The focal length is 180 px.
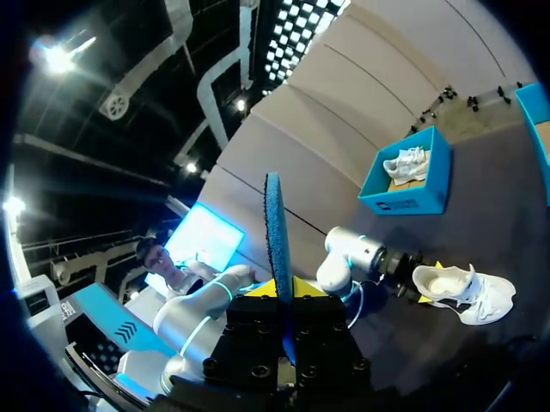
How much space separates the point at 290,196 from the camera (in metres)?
1.93

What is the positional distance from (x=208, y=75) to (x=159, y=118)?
1698 millimetres

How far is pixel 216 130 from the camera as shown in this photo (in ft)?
16.91

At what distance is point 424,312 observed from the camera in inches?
12.45

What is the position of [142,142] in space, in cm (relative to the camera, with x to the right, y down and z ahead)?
(-358.5, -170.6, 315.4)

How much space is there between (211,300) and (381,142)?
2575 mm

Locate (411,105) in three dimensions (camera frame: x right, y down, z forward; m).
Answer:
(1.739, -1.492, 1.774)

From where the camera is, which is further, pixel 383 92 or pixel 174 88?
pixel 174 88

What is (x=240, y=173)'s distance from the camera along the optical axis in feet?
6.14

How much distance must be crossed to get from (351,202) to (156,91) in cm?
442.2

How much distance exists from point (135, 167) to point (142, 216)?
5.740 ft

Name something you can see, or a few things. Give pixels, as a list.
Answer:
- insole (277, 236)
- shoe (464, 293)

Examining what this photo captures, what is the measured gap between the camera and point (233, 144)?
71.23 inches

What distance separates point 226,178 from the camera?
187.6cm

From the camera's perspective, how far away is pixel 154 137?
3.49 meters

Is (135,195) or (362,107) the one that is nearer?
(362,107)

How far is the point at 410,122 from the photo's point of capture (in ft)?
6.30

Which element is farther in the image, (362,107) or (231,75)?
(231,75)
